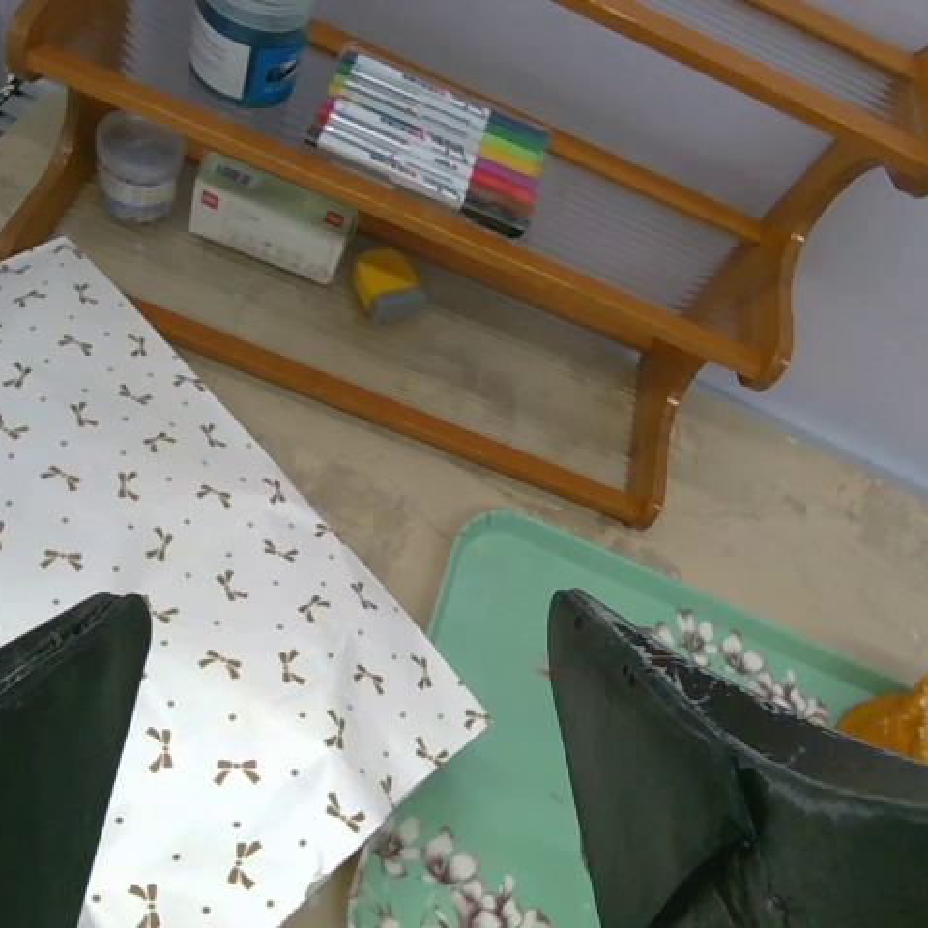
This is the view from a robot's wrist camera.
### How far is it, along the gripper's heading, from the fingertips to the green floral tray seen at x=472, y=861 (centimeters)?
6.9 centimeters ahead.

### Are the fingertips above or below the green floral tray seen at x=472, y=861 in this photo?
The fingertips appear above the green floral tray seen at x=472, y=861 in the photo.

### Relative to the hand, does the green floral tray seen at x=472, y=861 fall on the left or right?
Right for the green floral tray seen at x=472, y=861.

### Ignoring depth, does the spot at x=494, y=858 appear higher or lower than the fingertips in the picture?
The spot at x=494, y=858 is lower in the picture.

